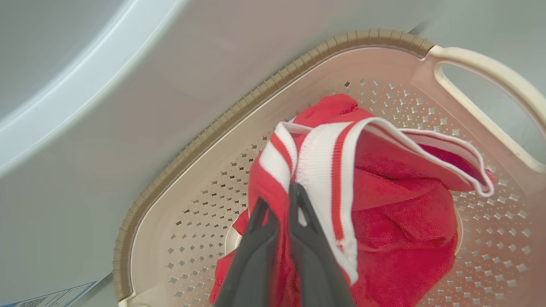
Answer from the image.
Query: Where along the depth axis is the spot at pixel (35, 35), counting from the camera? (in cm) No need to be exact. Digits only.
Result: 13
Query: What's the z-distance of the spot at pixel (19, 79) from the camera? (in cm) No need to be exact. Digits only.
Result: 14
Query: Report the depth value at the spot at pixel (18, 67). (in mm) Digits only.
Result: 135
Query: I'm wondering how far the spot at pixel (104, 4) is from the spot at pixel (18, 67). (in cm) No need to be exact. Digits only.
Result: 5
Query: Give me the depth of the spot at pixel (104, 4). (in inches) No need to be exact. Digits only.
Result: 5
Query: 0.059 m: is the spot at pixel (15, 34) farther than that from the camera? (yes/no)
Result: yes
